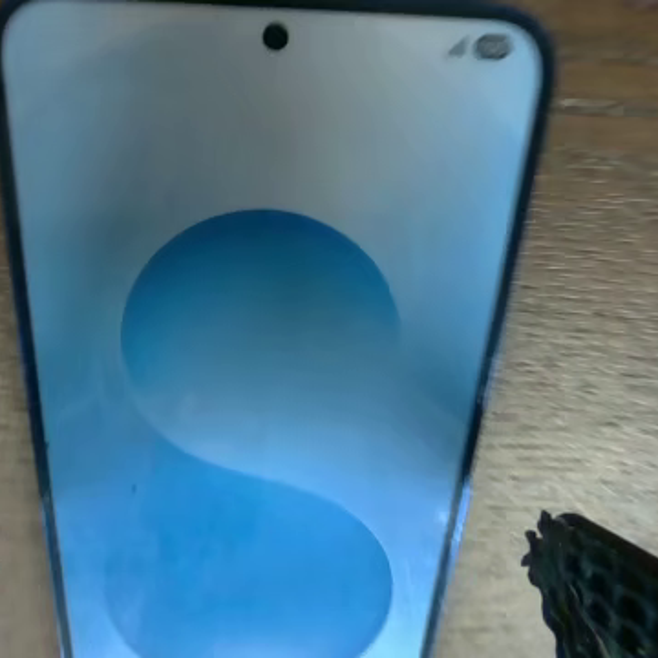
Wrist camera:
left-right and up-down from the gripper axis to the phone seen at (x=265, y=154): Left by 0.00 m, then up by 0.06 m.
the phone seen at (x=265, y=154) ahead of fingertips along the gripper's pointing direction: 0.02 m.
